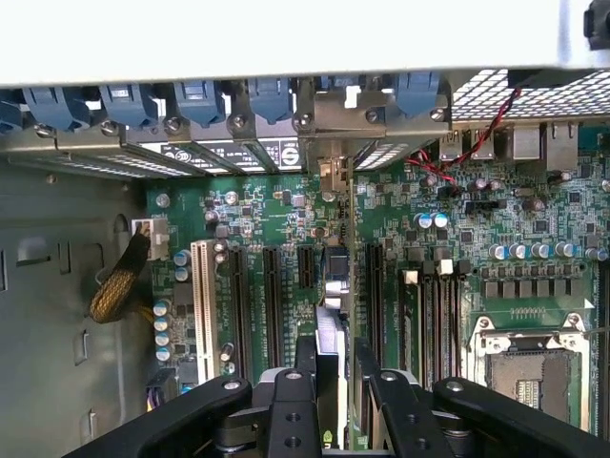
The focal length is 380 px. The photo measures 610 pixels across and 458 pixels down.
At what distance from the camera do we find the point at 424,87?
100 mm

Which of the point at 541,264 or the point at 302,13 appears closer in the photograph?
the point at 302,13

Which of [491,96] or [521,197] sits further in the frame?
[521,197]

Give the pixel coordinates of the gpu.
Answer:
(333, 287)

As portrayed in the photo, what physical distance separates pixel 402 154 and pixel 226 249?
0.386 feet

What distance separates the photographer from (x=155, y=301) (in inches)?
9.01

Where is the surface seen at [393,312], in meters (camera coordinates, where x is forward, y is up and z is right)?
(0.230, -0.048, 0.054)

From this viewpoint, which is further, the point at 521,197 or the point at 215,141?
the point at 521,197

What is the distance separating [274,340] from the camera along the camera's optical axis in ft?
0.744

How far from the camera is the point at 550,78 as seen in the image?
0.089 metres

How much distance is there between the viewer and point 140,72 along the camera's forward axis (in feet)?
0.240

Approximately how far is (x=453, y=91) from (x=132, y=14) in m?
0.090

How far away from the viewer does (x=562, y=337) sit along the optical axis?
0.226 m

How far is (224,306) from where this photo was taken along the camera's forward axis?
0.752 feet

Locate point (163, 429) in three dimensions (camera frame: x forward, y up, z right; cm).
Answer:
(8.0, -4.2, -3.0)

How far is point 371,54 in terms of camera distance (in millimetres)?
73

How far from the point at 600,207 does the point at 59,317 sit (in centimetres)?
29.7

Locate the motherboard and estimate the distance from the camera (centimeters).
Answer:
(534, 219), 22.6 centimeters

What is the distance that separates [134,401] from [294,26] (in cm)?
22.2
